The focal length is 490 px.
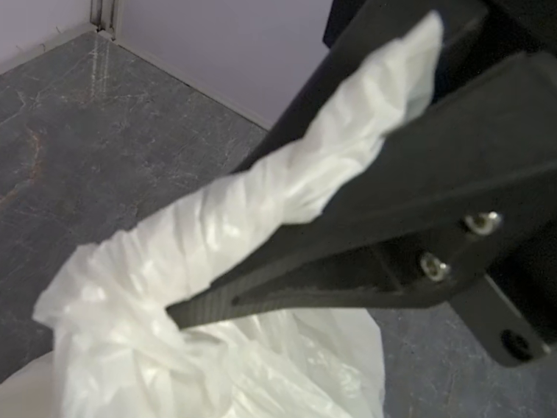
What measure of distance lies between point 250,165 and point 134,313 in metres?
0.04

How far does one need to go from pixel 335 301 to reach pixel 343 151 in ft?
0.15

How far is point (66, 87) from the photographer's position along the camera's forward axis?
0.59 metres

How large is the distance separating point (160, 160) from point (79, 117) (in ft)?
0.37

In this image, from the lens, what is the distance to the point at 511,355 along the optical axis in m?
0.14

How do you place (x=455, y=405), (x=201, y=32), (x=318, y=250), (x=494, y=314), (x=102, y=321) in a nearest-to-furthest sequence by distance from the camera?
(x=102, y=321) < (x=318, y=250) < (x=494, y=314) < (x=455, y=405) < (x=201, y=32)

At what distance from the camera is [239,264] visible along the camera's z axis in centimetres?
9.6

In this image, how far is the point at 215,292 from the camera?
0.10 metres

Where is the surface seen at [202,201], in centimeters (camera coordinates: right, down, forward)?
(-1.3, -0.1, 8.5)

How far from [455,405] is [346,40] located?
1.434ft

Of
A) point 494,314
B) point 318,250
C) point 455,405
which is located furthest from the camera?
point 455,405

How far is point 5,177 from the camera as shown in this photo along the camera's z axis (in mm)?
463

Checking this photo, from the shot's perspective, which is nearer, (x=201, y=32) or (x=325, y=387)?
(x=325, y=387)

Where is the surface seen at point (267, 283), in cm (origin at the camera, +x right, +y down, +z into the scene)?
(-0.3, 1.5, 10.7)

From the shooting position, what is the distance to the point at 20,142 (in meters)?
0.50

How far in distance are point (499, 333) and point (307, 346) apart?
4.5cm

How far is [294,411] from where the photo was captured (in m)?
0.12

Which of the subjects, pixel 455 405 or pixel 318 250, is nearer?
pixel 318 250

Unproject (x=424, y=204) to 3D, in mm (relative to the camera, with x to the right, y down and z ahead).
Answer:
(23, 0, 93)

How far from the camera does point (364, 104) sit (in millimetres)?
87

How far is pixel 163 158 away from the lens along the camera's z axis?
0.56 meters

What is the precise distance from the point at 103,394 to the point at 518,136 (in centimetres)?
7.7
